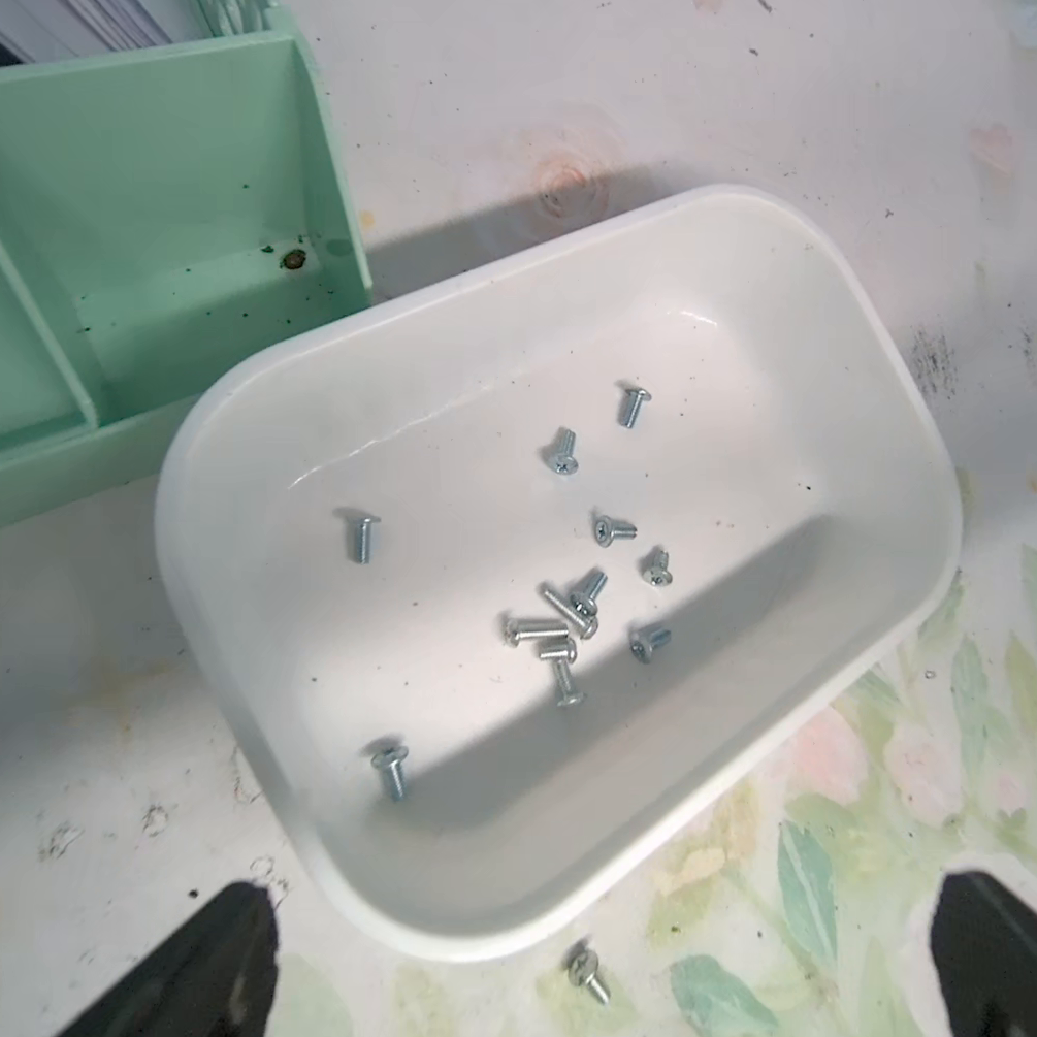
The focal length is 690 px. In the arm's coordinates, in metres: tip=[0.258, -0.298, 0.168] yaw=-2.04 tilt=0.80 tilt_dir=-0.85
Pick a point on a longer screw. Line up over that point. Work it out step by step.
Longer screw: at (392, 756)
Going straight down, the gripper lands at: (443, 764)
Gap right in the picture ≈ -0.017 m
Gap up in the picture ≈ 0.003 m
Picture right, in the arm's axes = (cos(yaw), sin(yaw)) = (cos(-2.04), sin(-2.04)) = (-0.452, -0.892)
Picture up, in the arm's axes = (-sin(yaw), cos(yaw)) = (0.892, -0.452)
Move = gap right × picture right + gap up × picture up = -0.017 × (-0.452, -0.892) + 0.003 × (0.892, -0.452) = (0.010, 0.014) m
Target = tip + move = (0.258, -0.298) + (0.010, 0.014) = (0.268, -0.284) m
Distance to move = √(0.010² + 0.014²) = 0.017 m
Already lined up (within 0.02 m)? 0.017 < 0.02, so yes
